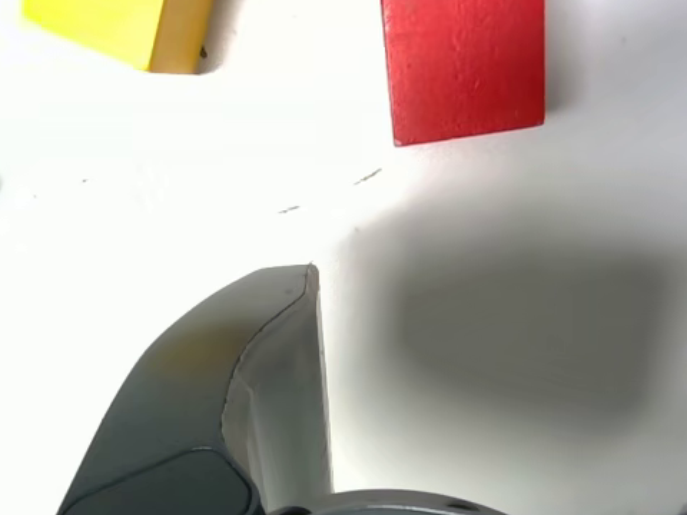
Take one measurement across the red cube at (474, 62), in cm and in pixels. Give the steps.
True size: about 4.0 cm
Edge pixels: (387, 62), (544, 62)
Size in the image = 544 - 387 = 157 px
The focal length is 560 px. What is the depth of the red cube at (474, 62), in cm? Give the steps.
Distance = focal length * true size / size in the image = 560 * 4.0 / 157 = 14.3 cm
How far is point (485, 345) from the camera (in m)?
0.215
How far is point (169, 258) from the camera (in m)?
0.219
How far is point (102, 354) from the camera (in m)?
0.241
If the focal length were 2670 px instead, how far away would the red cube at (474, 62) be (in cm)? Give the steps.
Distance = focal length * true size / size in the image = 2670 * 4.0 / 157 = 68.0 cm
